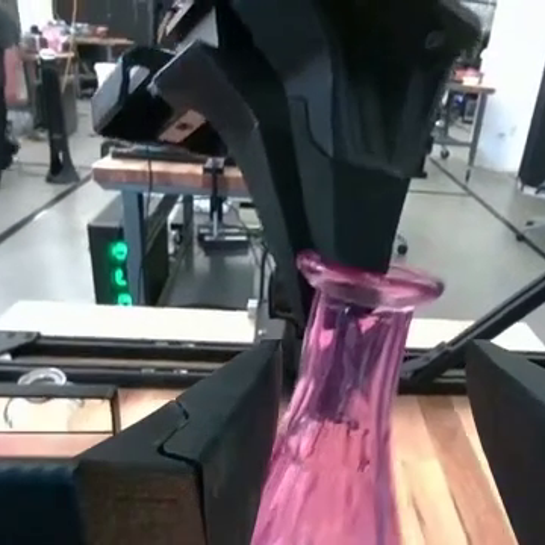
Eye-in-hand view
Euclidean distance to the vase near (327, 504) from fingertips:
34 millimeters
